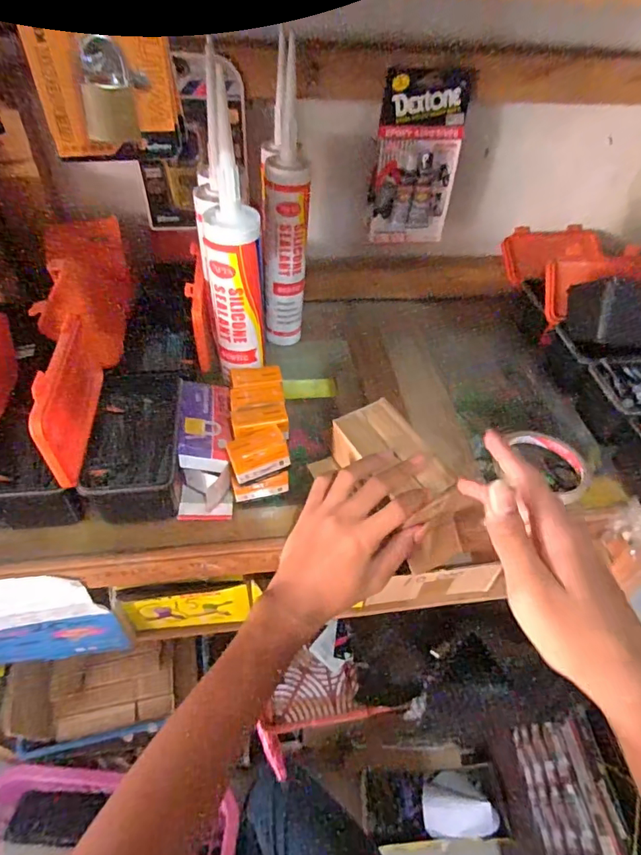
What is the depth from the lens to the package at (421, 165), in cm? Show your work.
Opposite edges: (432, 68), (405, 243)
Real size across the line of sight ~ 20.8 cm
Size in the image = sqrt((432 - 405)**2 + (243 - 68)**2) = 177 px
Focal length ~ 480 px
Depth = focal length * real size / size in the image = 480 * 20.8 / 177 = 56.4 cm
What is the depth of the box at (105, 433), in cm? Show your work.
Opposite edges: (66, 325), (174, 516)
Real size across the line of sight ~ 19.5 cm
Size in the image = sqrt((174 - 66)**2 + (516 - 325)**2) = 219 px
Depth = focal length * real size / size in the image = 480 * 19.5 / 219 = 42.7 cm
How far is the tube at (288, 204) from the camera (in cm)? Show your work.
Opposite edges: (282, 25), (282, 346)
Real size across the line of sight ~ 36.6 cm
Size in the image = 346 - 25 = 321 px
Depth = focal length * real size / size in the image = 480 * 36.6 / 321 = 54.7 cm
